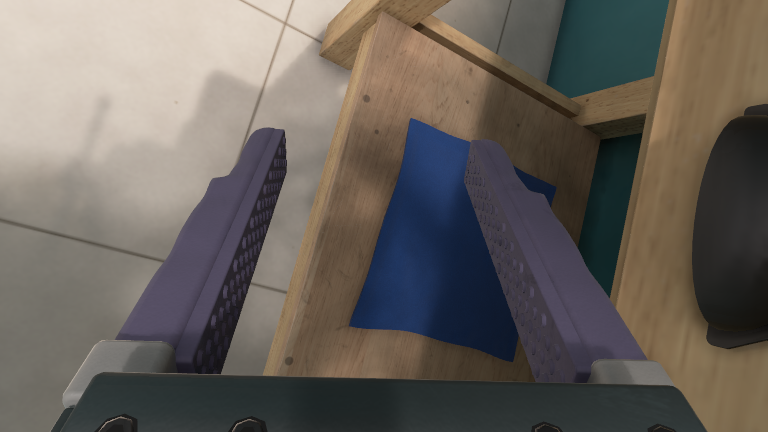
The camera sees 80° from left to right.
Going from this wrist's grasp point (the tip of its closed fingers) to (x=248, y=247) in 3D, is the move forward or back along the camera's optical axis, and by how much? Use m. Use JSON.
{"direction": "back", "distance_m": 0.054}

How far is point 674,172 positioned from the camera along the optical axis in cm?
22.2

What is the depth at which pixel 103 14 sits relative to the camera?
73.3 centimetres

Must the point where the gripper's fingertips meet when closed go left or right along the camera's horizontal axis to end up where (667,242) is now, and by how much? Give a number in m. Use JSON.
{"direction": "right", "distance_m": 0.134}

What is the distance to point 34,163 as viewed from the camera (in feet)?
2.271

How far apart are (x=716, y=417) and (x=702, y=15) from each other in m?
0.191

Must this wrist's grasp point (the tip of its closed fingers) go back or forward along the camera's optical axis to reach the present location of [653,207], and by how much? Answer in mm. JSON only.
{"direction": "forward", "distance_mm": 59}

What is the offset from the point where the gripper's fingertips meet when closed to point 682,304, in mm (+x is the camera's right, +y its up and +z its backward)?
(132, -60, -35)

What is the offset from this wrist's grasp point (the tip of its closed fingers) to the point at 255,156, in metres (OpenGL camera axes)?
(-0.037, -0.004, 0.027)

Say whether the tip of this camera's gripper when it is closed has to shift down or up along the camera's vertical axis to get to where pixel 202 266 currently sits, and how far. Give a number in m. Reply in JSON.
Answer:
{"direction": "down", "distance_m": 0.032}

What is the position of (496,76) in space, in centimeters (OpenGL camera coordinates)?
(20.4, 25.3, -83.9)

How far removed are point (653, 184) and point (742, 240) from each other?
0.067m

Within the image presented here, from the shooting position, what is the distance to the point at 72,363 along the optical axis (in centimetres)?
71.5

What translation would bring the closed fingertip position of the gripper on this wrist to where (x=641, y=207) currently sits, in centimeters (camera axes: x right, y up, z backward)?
(13.1, -1.8, -6.5)

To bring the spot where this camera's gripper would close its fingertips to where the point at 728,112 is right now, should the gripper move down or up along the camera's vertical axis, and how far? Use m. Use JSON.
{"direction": "up", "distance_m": 0.025}

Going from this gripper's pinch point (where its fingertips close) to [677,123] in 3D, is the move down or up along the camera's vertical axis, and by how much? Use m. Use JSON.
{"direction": "up", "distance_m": 0.024}

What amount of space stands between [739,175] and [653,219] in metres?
0.054

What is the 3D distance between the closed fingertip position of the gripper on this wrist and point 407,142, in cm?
54.4

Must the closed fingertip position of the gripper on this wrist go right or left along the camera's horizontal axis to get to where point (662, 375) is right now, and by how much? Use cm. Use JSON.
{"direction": "right", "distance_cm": 4.9}

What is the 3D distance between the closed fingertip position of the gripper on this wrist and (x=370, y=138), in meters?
0.520
